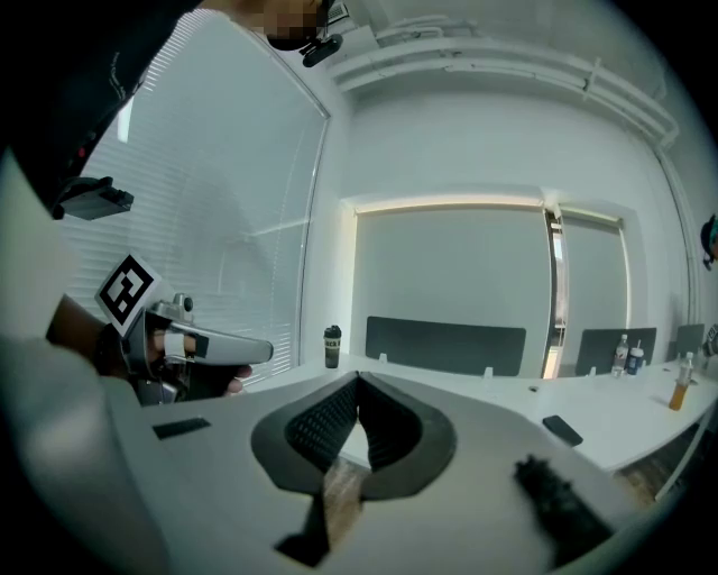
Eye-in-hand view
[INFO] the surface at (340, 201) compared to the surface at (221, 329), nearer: The surface at (221, 329)
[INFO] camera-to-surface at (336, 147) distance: 99.7 centimetres
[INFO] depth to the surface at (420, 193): 94.0 centimetres
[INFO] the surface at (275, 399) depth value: 6.6 centimetres
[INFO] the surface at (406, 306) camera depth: 101.5 centimetres
